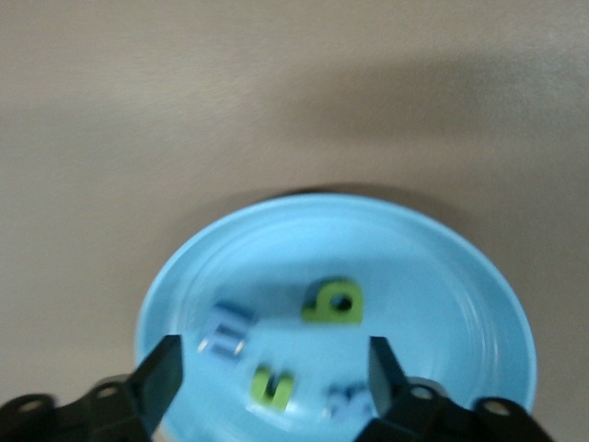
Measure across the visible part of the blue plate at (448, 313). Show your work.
Real size ≈ 18.3 cm
Edges: (137, 350), (508, 285)
Size in the image = √((508 - 137)² + (350 - 285)²) = 377 px
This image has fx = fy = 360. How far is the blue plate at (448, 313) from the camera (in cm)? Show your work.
Distance = focal length × real size / size in the image = 360 × 18.3 / 377 = 17.5 cm
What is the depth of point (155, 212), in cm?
19.1
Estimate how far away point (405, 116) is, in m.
0.162
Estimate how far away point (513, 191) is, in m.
0.167
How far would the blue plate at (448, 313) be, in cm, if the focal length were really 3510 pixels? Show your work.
Distance = focal length × real size / size in the image = 3510 × 18.3 / 377 = 170.4 cm
